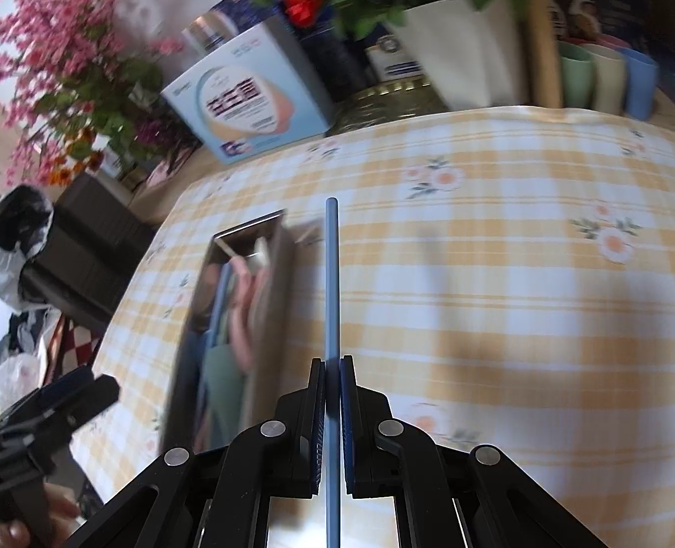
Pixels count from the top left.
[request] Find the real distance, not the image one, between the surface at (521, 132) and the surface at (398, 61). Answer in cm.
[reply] 36.8cm
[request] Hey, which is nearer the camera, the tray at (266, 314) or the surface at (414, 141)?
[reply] The tray at (266, 314)
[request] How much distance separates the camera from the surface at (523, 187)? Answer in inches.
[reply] 9.6in
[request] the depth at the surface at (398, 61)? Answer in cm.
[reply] 51.1cm
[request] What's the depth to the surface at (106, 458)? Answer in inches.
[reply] 10.5in
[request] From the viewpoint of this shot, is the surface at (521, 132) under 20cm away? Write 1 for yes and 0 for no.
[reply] 0
